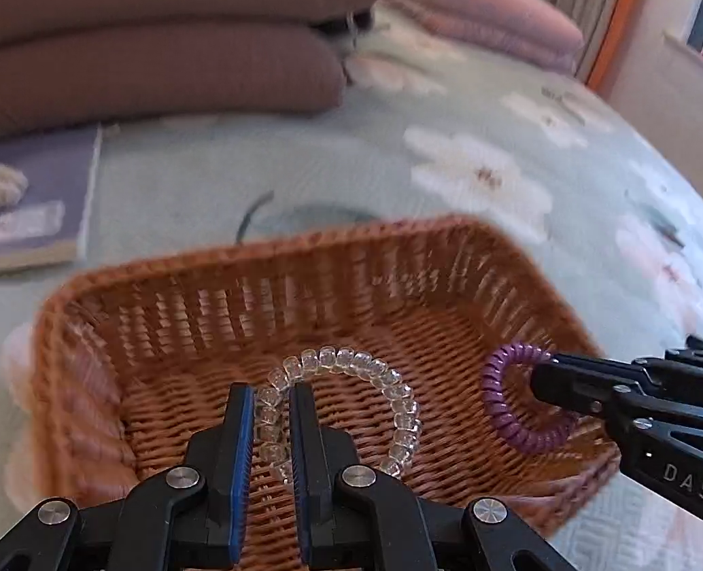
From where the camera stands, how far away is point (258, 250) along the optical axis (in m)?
0.212

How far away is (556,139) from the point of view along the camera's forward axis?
2.156ft

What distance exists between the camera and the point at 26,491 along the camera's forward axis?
0.147 metres

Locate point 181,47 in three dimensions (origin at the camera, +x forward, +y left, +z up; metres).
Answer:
(0.339, 0.157, 0.237)

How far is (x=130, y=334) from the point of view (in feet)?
0.630

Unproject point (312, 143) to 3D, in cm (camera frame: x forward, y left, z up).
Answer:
(41.9, 3.7, 14.8)

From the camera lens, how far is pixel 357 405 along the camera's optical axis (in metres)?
0.220

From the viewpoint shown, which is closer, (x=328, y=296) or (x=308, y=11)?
(x=328, y=296)

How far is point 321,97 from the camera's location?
0.442 m

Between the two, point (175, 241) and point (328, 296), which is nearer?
point (328, 296)

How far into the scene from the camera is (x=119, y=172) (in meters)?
0.320

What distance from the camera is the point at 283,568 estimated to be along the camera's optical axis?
157 mm

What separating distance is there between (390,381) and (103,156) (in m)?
0.345

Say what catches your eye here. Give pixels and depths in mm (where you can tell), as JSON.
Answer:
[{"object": "brown wicker basket", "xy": [161, 312], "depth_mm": 195}, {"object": "purple tie", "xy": [501, 400]}, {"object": "clear beaded bracelet", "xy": [379, 376]}]

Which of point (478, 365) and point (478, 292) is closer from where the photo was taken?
point (478, 365)

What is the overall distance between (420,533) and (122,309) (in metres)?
0.178

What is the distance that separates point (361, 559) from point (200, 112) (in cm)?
44.5

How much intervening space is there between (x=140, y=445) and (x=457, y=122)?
557 millimetres
